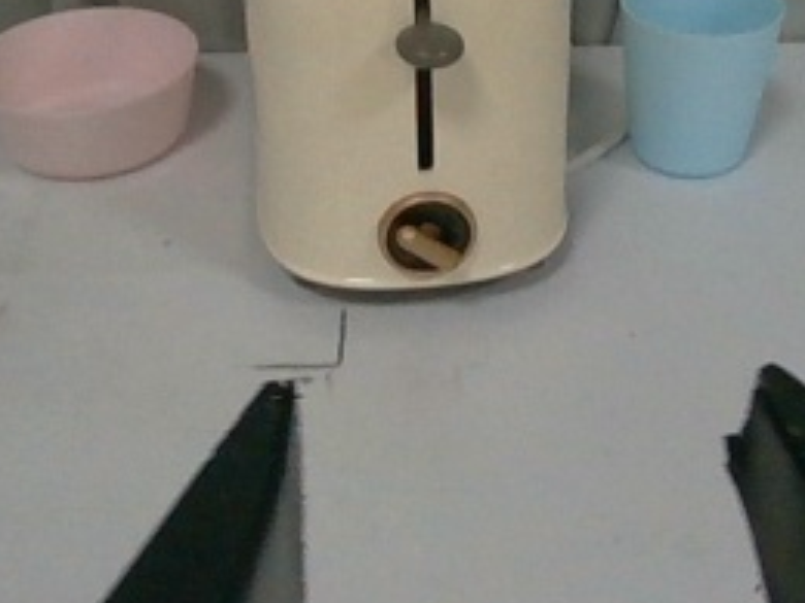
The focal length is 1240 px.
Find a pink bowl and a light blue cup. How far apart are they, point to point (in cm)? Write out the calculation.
Pink bowl: at (66, 75), depth ≈ 67.8 cm
Light blue cup: at (679, 125), depth ≈ 58.8 cm
Difference in the image plane ≈ 31.5 cm
Depth difference = 67.8 − 58.8 = 9.0 cm
Straight-line distance = √(difference in the image plane² + depth difference²) = √(31.5² + 9.0²) = 32.8 cm
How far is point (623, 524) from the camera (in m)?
0.422
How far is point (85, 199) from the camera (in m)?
0.599
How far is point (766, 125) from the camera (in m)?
0.646
